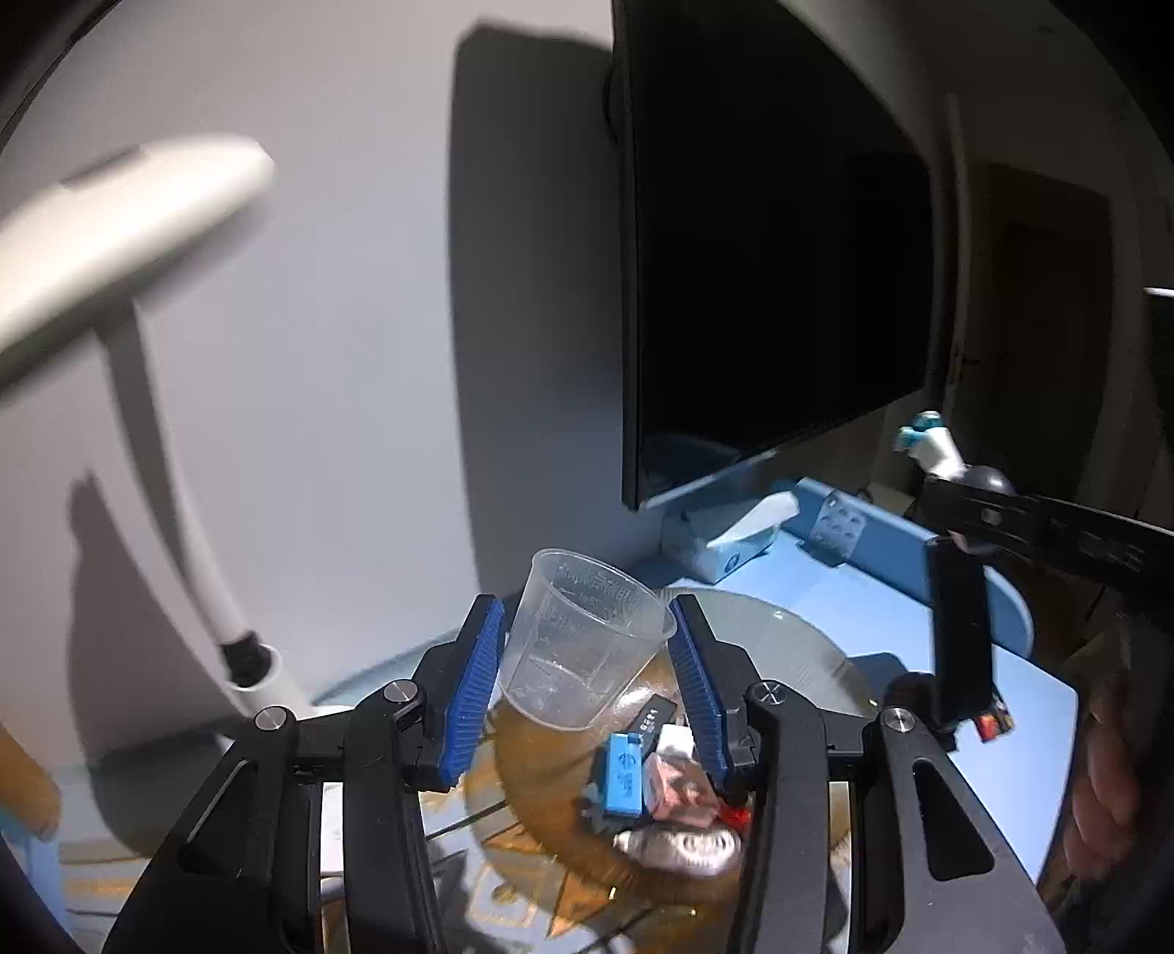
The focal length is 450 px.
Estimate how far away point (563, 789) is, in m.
0.255
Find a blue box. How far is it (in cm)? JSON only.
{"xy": [621, 783], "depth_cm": 23.0}
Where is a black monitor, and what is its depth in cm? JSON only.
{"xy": [780, 220], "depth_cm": 35.7}
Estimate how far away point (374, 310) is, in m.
0.282
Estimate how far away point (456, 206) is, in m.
0.286
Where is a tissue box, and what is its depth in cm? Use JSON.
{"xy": [711, 541], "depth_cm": 45.8}
